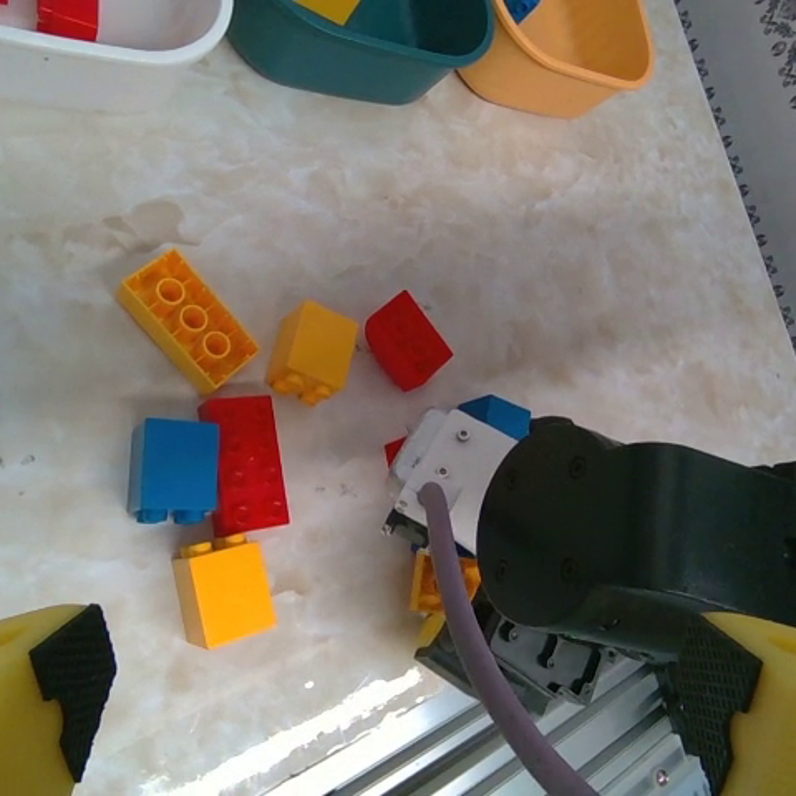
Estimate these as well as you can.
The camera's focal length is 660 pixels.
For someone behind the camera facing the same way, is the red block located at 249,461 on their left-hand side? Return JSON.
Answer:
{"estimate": "yes"}
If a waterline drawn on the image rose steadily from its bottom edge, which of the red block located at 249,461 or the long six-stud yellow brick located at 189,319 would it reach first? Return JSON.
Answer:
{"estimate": "the red block"}
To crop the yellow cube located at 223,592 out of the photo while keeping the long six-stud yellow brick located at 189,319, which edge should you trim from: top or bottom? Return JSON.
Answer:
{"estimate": "bottom"}
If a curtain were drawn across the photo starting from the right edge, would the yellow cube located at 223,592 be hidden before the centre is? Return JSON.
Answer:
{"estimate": "no"}
